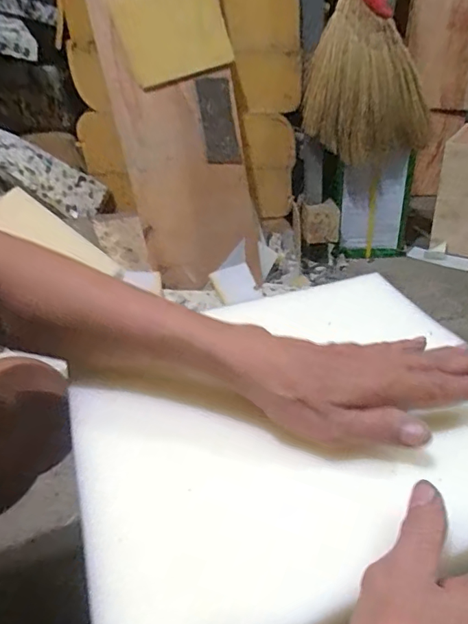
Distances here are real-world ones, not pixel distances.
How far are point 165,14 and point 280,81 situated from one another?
10.29 inches

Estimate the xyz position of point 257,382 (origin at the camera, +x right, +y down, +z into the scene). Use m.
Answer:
(0.017, 0.047, 0.284)

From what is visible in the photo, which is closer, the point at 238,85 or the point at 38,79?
the point at 238,85

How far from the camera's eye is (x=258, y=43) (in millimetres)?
1170

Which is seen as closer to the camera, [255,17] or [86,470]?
[86,470]

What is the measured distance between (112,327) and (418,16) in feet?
6.890

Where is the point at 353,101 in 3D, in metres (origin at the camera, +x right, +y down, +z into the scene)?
(0.297, -0.463, 1.171)

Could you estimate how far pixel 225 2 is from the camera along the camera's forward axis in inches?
46.10

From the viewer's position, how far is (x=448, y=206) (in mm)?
1392

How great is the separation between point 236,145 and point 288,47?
9.18 inches

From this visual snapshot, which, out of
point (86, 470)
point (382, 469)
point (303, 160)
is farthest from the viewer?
point (303, 160)

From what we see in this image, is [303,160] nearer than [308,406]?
No

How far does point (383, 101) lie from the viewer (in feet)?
3.996

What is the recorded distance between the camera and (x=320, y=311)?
0.448 metres

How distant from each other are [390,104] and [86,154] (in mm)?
743

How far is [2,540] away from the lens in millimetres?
670

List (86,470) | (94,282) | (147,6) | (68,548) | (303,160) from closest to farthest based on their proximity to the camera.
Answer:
(86,470)
(94,282)
(68,548)
(147,6)
(303,160)

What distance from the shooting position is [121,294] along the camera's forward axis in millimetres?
332

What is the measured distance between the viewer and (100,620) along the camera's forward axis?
0.205 metres

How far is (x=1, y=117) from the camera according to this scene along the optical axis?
1331 mm

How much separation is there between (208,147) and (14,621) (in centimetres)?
96.8

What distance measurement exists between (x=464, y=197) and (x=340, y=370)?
1289 millimetres

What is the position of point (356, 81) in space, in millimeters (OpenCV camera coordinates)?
(298, -500, 1157)
